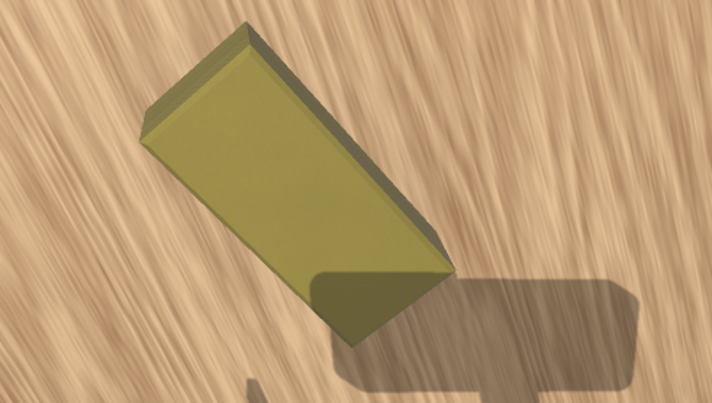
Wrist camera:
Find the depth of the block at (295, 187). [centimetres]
18.3cm
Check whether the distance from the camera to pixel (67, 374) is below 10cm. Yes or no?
no
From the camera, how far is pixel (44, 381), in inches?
8.7in
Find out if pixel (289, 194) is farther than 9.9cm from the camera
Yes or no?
yes
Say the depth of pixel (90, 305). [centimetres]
21.3cm
